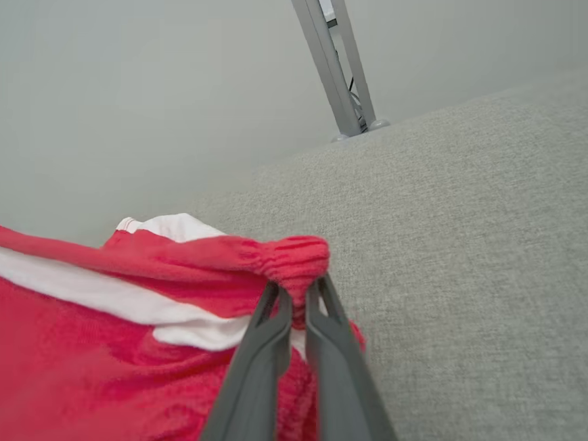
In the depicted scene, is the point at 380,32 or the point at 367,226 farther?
the point at 380,32

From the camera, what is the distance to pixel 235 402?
0.059 metres

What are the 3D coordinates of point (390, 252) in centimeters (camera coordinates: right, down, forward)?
(5.0, 1.7, 17.3)

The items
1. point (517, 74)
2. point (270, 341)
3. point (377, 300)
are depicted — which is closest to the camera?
point (270, 341)

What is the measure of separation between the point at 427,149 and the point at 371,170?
0.041 meters

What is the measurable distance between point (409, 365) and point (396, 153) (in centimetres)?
17.2

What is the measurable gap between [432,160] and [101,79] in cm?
59.5

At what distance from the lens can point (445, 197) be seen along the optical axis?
7.51 inches

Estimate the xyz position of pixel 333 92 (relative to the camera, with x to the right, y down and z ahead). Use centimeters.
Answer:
(6.6, -21.3, 57.2)

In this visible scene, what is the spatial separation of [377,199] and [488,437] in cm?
14.0

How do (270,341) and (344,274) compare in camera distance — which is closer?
(270,341)

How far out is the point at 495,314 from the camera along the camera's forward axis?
128 millimetres

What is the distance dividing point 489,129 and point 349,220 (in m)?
0.120

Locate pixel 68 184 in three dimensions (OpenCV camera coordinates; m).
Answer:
(-0.500, -0.079, 0.742)

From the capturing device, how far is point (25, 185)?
0.757 m

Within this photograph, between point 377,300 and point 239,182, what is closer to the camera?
point 377,300

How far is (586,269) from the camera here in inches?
5.02

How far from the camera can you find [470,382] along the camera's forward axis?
0.113 metres

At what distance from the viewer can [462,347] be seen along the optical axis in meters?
0.123

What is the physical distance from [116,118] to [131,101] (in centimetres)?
5.2

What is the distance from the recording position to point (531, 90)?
0.254 metres

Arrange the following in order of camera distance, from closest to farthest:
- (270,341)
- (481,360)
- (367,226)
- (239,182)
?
(270,341), (481,360), (367,226), (239,182)

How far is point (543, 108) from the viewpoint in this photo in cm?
22.7
